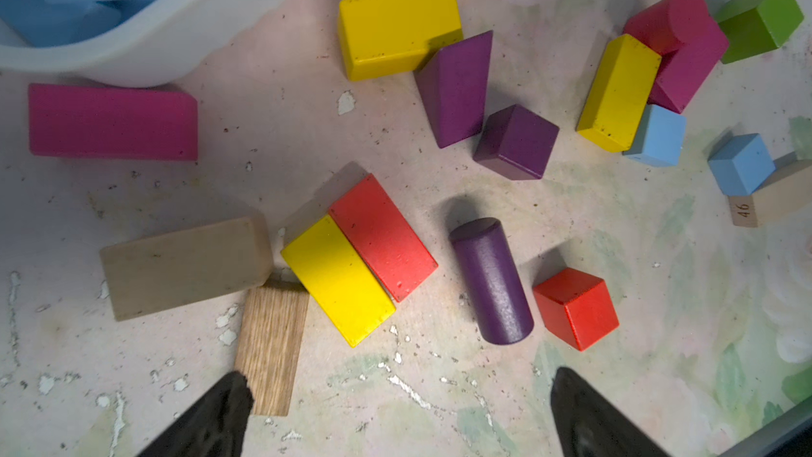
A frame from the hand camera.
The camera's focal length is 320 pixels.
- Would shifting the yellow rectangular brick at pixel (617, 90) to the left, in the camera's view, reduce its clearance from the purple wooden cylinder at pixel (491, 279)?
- yes
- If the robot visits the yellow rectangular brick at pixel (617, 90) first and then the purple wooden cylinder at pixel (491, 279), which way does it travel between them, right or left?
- left
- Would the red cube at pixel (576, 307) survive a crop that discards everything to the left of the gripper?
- yes
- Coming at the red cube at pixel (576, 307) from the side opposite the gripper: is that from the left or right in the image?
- right
